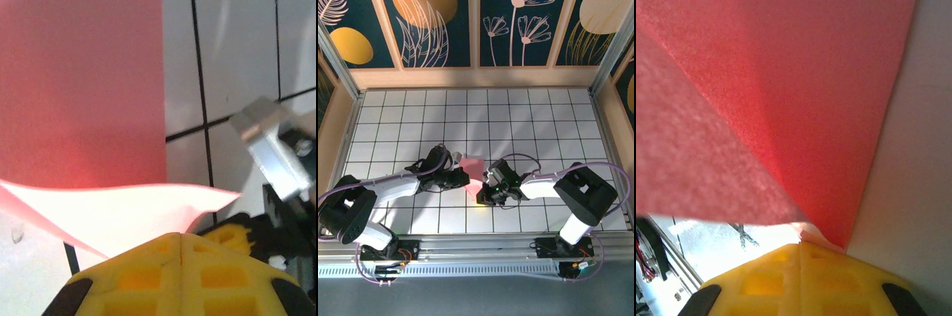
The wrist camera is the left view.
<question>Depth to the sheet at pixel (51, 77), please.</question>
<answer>0.115 metres.</answer>
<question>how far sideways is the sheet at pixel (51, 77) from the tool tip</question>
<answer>Approximately 0.051 metres left.</answer>
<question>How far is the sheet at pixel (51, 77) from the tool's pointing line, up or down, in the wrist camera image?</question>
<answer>Jog 0.045 metres up.</answer>
